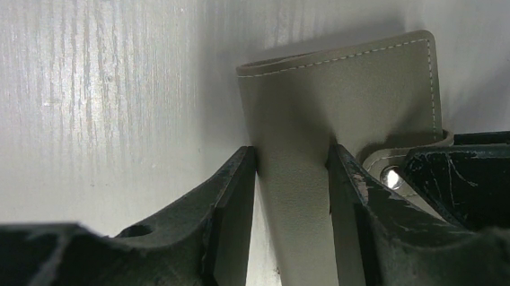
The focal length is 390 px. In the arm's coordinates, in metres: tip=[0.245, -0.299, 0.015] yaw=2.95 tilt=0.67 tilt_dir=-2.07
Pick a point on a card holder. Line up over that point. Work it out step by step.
Card holder: at (333, 94)
Where the gripper would land: (292, 153)
Error right in the image ≈ 0.014 m
Error up in the image ≈ 0.023 m
Image right, in the arm's axes = (cos(yaw), sin(yaw)) = (cos(2.95), sin(2.95)) = (-0.982, 0.190)
Image up, in the arm's axes = (-sin(yaw), cos(yaw)) = (-0.190, -0.982)
Move = error right × image right + error up × image up = 0.014 × (-0.982, 0.190) + 0.023 × (-0.190, -0.982) = (-0.018, -0.020) m
Target = tip + move = (0.245, -0.299) + (-0.018, -0.020) = (0.227, -0.319) m
Length of the move = √((-0.018)² + (-0.020)²) = 0.027 m
Already lined up (within 0.02 m)? 0.027 ≥ 0.02, so no
